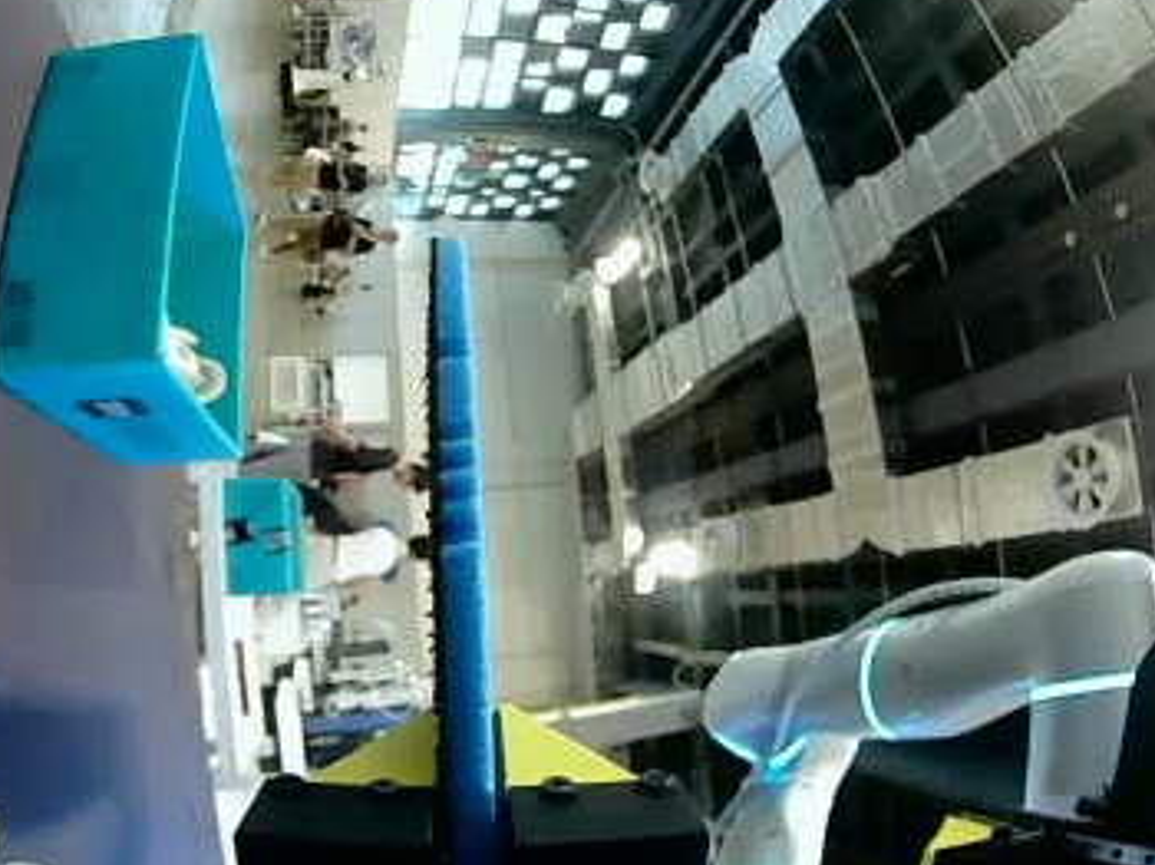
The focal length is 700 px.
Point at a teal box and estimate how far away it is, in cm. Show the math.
Position in the image: (268, 533)
Endpoints: (265, 480), (265, 592)
Apparent span = 592 − 480 = 112 px
True span ≈ 27.0 cm
Depth = focal length × true span ÷ apparent span = 700 × 27.0 ÷ 112 = 168.8 cm
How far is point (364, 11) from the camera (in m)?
6.34
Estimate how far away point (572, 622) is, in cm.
744.6
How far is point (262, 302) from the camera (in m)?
6.20
